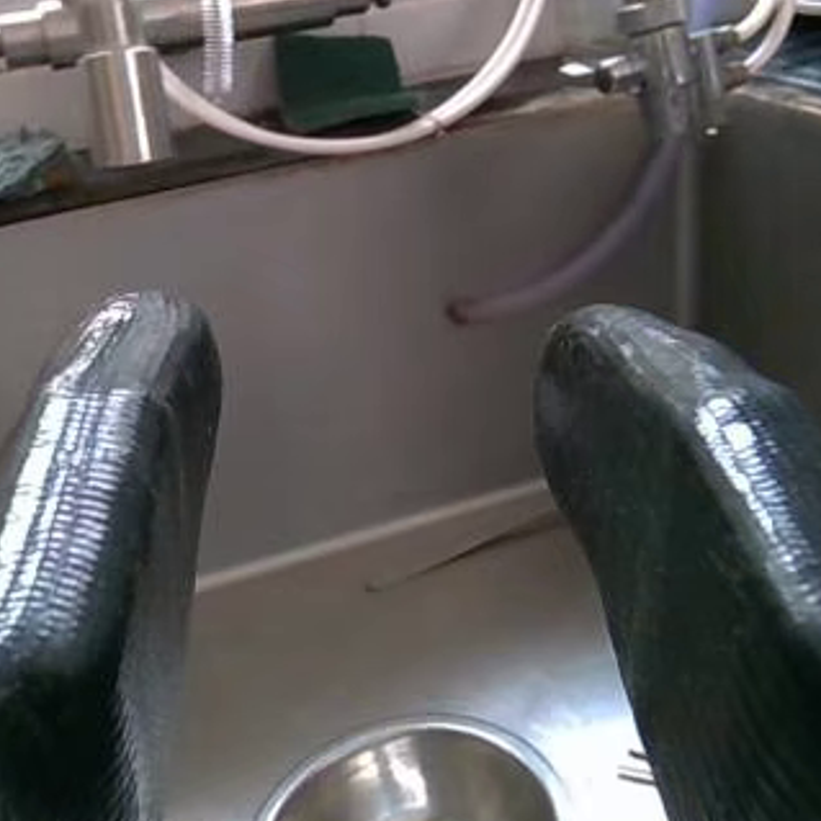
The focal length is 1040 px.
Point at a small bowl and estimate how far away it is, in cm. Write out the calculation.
Location: (413, 819)
Edge pixels: (263, 808), (557, 808)
Apparent span = 557 - 263 = 294 px
True span ≈ 11.9 cm
Depth = focal length · true span / apparent span = 1040 · 11.9 / 294 = 42.1 cm
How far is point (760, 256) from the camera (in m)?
0.511
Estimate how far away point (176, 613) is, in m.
0.075
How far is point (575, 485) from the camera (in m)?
0.096
